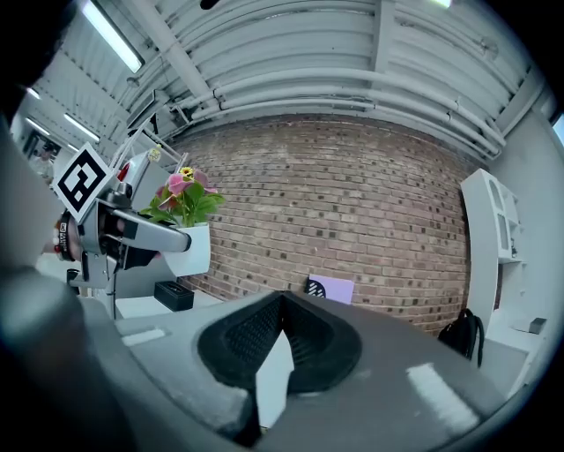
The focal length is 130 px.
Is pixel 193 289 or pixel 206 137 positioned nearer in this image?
pixel 193 289

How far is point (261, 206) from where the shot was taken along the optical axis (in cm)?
94.3

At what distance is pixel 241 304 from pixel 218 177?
4.201ft

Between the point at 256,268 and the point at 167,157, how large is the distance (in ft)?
5.413

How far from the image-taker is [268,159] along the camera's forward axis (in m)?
1.055

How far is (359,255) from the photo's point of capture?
2.363 feet

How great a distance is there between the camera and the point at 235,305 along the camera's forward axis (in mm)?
76

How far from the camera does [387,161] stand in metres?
0.836

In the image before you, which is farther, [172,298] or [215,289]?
[215,289]

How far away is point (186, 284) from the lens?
35.43 inches

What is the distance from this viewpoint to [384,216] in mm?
743

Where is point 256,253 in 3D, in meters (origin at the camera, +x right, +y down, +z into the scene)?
(-0.166, 0.197, 0.854)

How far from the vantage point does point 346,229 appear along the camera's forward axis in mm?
777

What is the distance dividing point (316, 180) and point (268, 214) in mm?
424

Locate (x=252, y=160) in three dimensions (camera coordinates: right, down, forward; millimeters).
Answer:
(-260, -561, 1091)

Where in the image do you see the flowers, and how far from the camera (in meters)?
(183,197), 0.169 meters

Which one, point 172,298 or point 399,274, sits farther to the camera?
point 399,274

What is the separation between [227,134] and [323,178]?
1234mm
